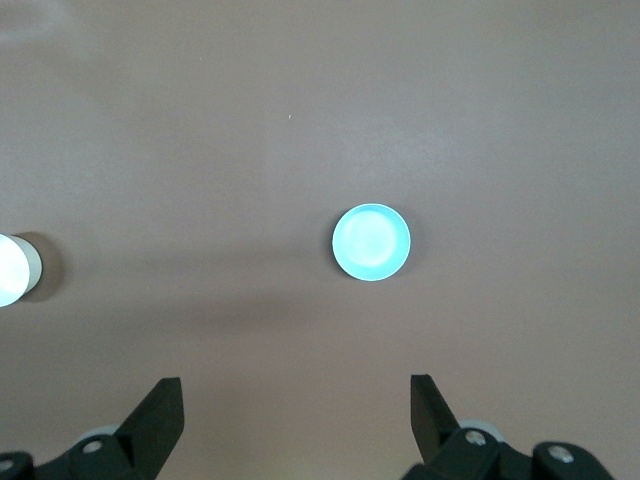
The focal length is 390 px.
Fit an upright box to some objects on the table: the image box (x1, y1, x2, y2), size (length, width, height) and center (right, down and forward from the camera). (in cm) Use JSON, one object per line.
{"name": "light blue round lid", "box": [333, 203, 411, 281], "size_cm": [11.9, 11.7, 2.4], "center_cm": [8.2, 0.4, 62.9]}

